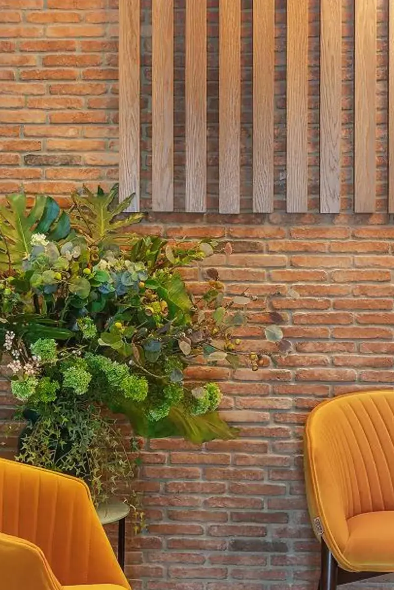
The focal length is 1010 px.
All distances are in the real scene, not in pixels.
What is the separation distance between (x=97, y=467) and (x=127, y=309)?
0.51m

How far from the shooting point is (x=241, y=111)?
378 cm

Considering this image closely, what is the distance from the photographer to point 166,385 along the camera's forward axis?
3.14 meters

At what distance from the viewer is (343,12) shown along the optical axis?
3819 millimetres

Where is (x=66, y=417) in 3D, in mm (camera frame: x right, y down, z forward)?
(-402, 377, 3086)

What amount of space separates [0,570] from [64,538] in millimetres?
642

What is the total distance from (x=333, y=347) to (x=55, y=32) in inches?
62.3

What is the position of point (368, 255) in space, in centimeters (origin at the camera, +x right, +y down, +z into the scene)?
(64, -15, 383)

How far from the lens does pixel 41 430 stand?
310 cm

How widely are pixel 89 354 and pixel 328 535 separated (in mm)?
957

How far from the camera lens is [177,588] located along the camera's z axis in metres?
3.82

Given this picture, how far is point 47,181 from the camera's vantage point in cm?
382

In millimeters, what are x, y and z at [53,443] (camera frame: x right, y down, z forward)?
(-446, 461, 3117)

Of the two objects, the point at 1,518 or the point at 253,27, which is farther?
the point at 253,27

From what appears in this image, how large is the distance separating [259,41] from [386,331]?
1177mm

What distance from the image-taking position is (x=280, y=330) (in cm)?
327

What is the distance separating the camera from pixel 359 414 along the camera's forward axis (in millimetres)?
3620

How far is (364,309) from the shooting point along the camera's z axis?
383cm

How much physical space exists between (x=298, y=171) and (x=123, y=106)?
689 mm

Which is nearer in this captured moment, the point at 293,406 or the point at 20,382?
the point at 20,382
